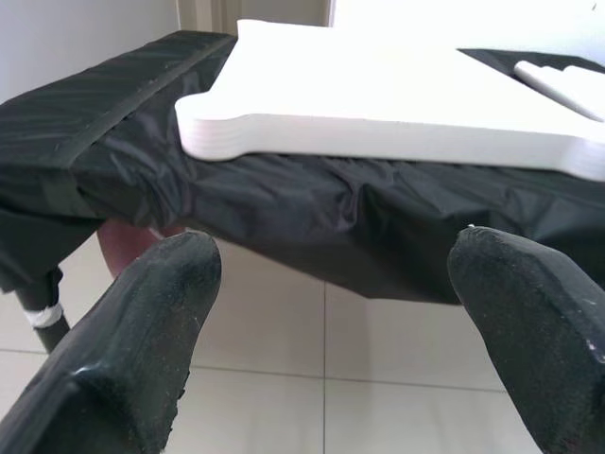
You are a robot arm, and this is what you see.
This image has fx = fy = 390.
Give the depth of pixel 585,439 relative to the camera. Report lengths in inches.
It's roughly 2.3 in from the lens.

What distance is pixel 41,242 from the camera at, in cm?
Depth: 30.8 cm.

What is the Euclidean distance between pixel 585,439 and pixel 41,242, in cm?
About 36.2 cm, straight-line.

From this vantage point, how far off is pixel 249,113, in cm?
The depth is 29.8 cm.

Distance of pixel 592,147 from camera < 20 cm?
No.

